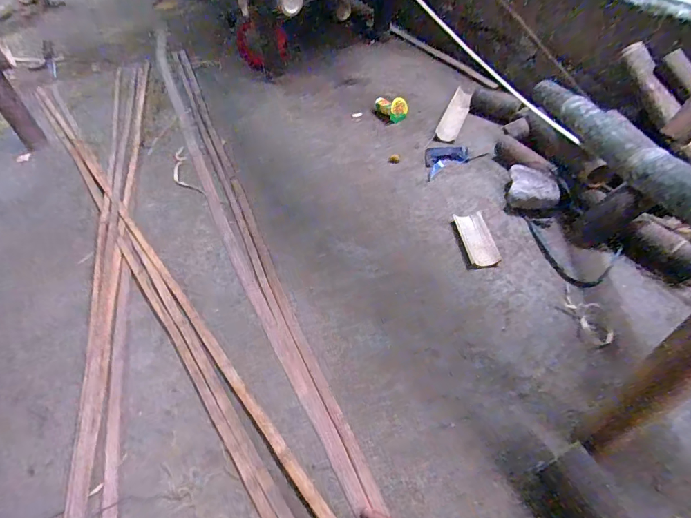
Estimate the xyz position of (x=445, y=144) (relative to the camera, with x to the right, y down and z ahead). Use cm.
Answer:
(29.7, -34.2, 120.1)

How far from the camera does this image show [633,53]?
1.006 metres

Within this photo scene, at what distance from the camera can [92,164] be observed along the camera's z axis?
1.240 meters

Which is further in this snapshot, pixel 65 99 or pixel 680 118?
pixel 65 99

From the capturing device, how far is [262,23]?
1.457 metres

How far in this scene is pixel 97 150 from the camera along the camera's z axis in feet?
4.240

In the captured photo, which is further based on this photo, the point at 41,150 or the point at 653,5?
the point at 41,150

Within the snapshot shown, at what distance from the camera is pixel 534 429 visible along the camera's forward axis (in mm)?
675

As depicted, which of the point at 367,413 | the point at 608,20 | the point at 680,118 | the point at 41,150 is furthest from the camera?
the point at 41,150

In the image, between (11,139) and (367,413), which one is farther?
(11,139)

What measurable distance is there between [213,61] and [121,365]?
128.6cm

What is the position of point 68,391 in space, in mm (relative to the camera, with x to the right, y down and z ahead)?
(-522, 250, 763)

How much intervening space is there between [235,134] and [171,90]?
393 millimetres

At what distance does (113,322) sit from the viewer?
0.847 metres

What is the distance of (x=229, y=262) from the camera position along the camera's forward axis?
94.9 cm

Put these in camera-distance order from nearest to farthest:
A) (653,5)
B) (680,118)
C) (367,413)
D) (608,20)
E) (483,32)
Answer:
(367,413), (680,118), (653,5), (608,20), (483,32)

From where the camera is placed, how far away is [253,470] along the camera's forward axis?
0.642 meters

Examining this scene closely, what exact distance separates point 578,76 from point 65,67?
197.7 centimetres

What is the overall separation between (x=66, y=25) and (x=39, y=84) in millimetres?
668

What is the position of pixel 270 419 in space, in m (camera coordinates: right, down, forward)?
(-0.130, 0.279, 0.700)

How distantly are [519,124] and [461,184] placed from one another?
274 mm

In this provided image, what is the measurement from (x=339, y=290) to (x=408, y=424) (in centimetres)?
32.0

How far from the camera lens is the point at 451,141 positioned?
1.221m
